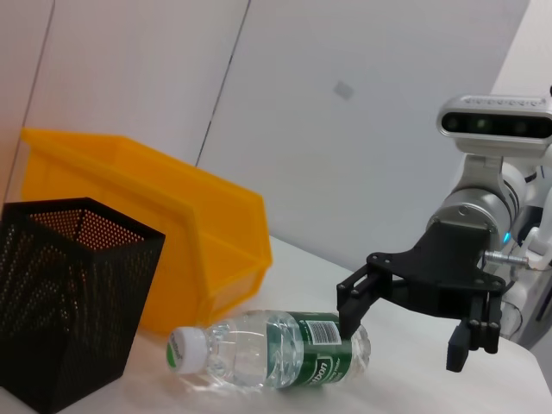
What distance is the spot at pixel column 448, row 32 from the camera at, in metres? about 0.764 m
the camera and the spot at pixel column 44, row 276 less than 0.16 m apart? no
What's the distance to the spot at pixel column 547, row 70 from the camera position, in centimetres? about 171.3 cm
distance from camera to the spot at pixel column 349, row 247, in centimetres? about 83.4 cm
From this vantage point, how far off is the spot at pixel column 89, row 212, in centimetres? about 37.4 cm
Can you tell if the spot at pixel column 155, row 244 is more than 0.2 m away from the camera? yes
